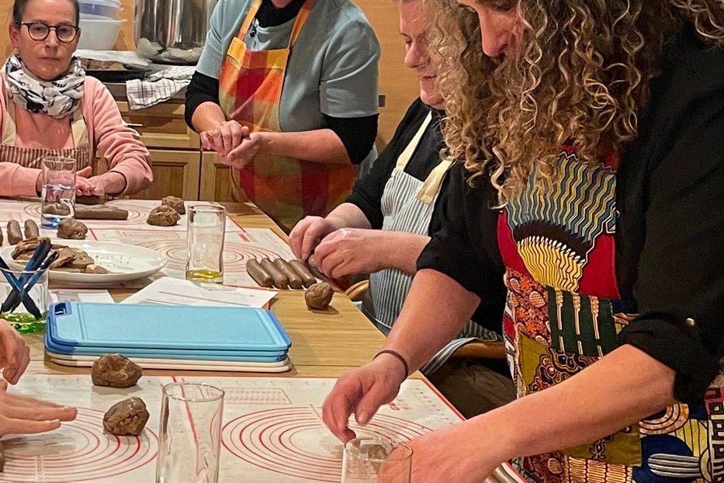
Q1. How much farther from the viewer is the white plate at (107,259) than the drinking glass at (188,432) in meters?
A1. About 0.78 m

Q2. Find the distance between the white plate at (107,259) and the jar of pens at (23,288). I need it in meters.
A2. About 0.36 m

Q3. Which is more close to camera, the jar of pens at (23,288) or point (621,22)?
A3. Point (621,22)

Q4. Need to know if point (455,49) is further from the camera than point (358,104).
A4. No

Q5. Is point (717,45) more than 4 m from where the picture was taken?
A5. No

